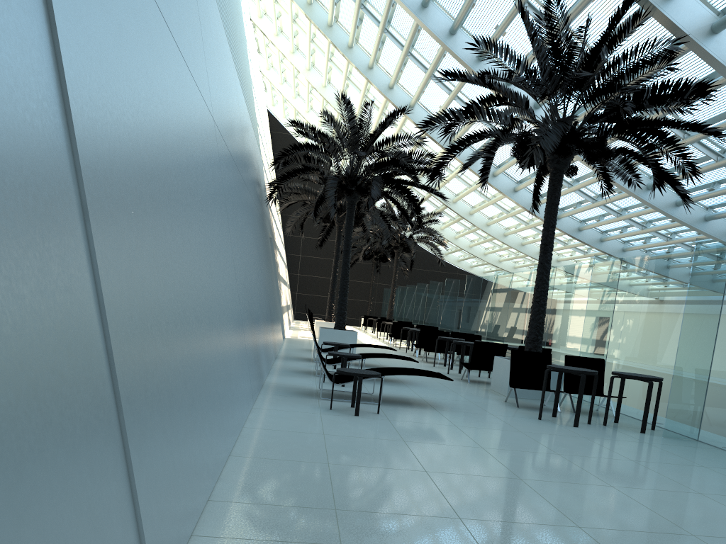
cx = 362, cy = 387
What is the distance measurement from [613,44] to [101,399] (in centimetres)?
1154

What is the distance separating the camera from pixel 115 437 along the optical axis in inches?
91.5

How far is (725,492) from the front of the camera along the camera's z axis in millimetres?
5569

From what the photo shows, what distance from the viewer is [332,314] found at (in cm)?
2244

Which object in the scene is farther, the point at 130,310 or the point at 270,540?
the point at 270,540

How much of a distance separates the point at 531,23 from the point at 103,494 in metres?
10.6

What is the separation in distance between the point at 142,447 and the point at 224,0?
11.6 metres

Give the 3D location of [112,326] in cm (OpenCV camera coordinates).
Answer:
(-97, -24, 239)

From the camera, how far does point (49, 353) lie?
6.01 feet

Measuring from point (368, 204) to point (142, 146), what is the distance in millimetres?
11856

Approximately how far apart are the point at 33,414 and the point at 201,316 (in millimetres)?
2877

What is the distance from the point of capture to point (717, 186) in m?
15.5

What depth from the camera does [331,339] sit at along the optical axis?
16243 millimetres

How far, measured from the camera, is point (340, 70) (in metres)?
24.4

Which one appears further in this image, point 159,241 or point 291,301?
point 291,301

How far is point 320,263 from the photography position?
133 ft

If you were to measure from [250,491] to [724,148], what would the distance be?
14.5m

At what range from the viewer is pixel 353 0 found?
18434 mm

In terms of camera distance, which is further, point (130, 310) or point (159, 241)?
point (159, 241)

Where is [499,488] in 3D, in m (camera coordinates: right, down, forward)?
(1.08, 0.80, 4.89)

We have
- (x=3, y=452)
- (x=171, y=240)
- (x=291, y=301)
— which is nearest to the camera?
(x=3, y=452)

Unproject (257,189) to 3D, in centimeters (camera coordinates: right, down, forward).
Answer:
(-251, -472, 1476)

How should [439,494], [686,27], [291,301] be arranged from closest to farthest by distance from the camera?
[439,494] < [686,27] < [291,301]
